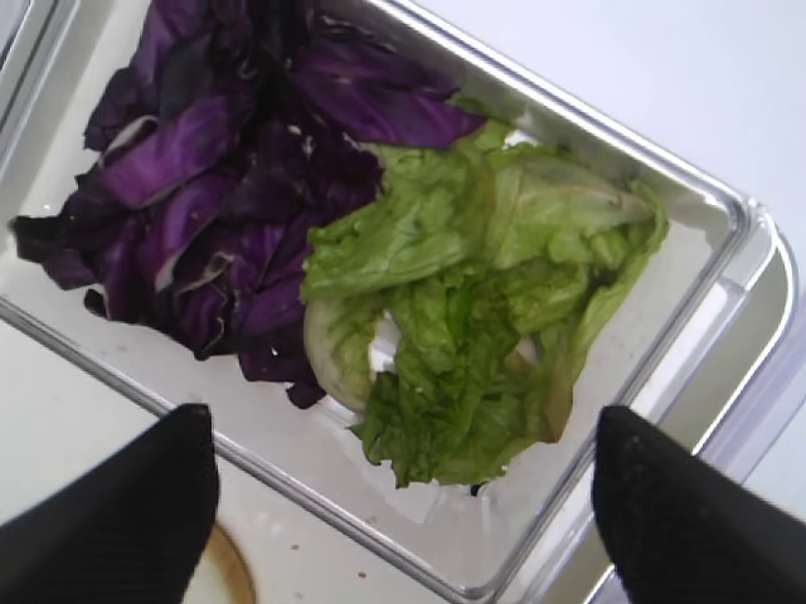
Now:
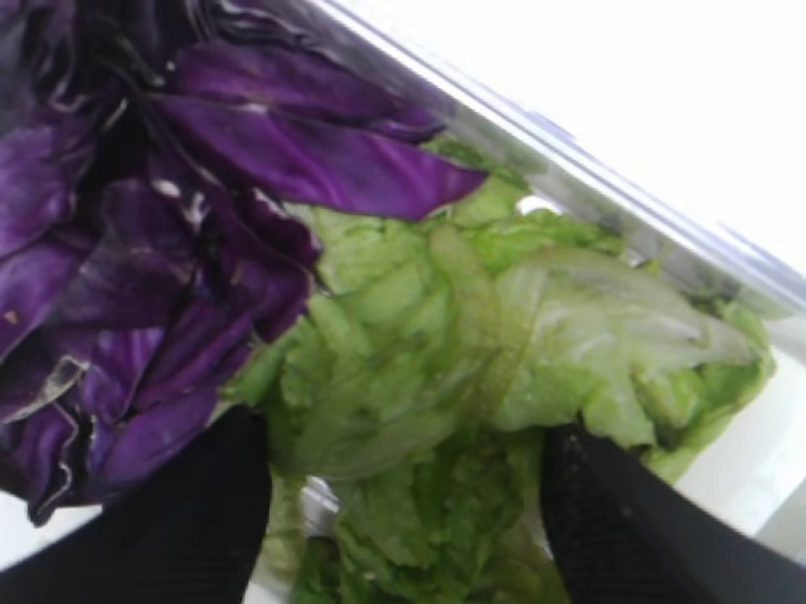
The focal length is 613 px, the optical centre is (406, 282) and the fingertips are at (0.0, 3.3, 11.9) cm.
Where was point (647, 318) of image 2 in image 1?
[585, 193]
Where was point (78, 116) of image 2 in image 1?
[250, 82]
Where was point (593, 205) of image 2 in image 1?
[553, 130]
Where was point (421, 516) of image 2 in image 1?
[452, 336]
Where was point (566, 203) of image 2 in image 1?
[537, 133]
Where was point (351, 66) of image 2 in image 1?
[401, 53]
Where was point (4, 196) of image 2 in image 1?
[192, 141]
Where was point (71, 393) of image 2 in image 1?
[221, 277]
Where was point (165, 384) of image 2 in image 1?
[283, 268]
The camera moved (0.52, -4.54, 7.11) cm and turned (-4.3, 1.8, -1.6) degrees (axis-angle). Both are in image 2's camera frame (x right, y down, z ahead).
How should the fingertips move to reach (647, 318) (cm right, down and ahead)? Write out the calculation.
Match in image 1: (585, 193)
Lens distortion: small
With the camera's turn undone = (585, 193) rotated by (4.3, -1.8, 1.6) degrees = (570, 151)
Parallax in y = 151 − 318 = -167 px
Pixels from centre = 151 − 282 = -131 px
Depth = (focal length × move down − pixels from centre × move ahead) ÷ parallax = (613 × (-4.54) − (-131) × 7.11) ÷ (-167) = (-2783.02 − (-931.41)) ÷ (-167) = -1851.61 ÷ (-167) = 11.1 cm
Right of the camera = (x − centre x) × depth ÷ focal length = (647 − 406) × 11.1 ÷ 613 = 4.4 cm
Down from the camera = (y − centre y) × depth ÷ focal length = (318 − 282) × 11.1 ÷ 613 = 0.7 cm
Offset = (right, down, depth) − fingertips = (4.4, 0.7, 11.1) − (0.0, 3.3, 11.9) = (4.4, -2.6, -0.8) cm
Would closing now pinch that exact spot? no
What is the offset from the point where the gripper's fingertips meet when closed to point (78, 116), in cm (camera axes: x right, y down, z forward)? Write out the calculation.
Match in image 1: (250, 82)
Lens distortion: small
With the camera's turn undone = (250, 82) rotated by (4.3, -1.8, 1.6) degrees = (231, 23)
Parallax in x = 231 − 78 = 153 px
Pixels from centre = 231 − 406 = -175 px
Depth = (focal length × move right − pixels from centre × move ahead) ÷ parallax = (613 × 0.52 − (-175) × 7.11) ÷ 153 = (318.76 − (-1244.25)) ÷ 153 = 1563.01 ÷ 153 = 10.2 cm
Right of the camera = (x − centre x) × depth ÷ focal length = (78 − 406) × 10.2 ÷ 613 = -5.5 cm
Down from the camera = (y − centre y) × depth ÷ focal length = (116 − 282) × 10.2 ÷ 613 = -2.8 cm
Offset = (right, down, depth) − fingertips = (-5.5, -2.8, 10.2) − (0.0, 3.3, 11.9) = (-5.5, -6.1, -1.7) cm
Would closing now pinch that exact spot? no
